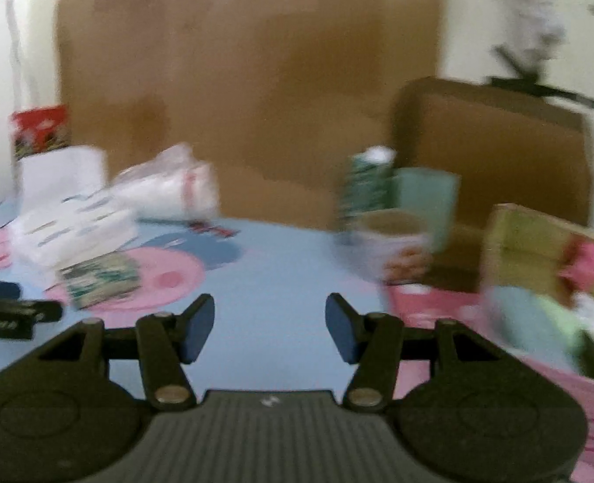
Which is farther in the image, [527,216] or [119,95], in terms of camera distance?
[119,95]

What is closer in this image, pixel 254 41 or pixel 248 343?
pixel 248 343

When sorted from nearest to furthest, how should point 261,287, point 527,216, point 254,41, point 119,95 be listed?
point 261,287, point 527,216, point 254,41, point 119,95

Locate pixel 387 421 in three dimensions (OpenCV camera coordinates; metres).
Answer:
(0.018, 0.034, 0.053)

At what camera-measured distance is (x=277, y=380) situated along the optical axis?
8.26 inches

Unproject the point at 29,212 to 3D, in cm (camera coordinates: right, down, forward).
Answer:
(-28.4, -2.6, 25.7)

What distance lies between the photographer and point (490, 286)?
20.2 cm

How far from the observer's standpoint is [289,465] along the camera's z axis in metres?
0.041

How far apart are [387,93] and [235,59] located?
9.27 inches

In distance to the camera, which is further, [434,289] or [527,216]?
[527,216]

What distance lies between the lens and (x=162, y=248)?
0.375m

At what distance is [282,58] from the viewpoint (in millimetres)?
420

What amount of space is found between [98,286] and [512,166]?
53.3cm

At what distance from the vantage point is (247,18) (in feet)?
1.313

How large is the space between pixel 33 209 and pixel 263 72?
36.7 cm

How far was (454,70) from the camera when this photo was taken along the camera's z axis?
0.379 meters

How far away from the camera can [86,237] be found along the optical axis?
30.3 cm

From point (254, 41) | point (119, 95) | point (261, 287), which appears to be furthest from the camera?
point (119, 95)

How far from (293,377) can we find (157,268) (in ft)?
0.658

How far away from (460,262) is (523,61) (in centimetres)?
31.9

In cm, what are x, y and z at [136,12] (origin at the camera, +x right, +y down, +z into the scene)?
(-28.0, -41.1, 41.9)

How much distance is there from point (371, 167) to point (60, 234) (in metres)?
0.379

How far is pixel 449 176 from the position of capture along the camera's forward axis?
1.225 ft
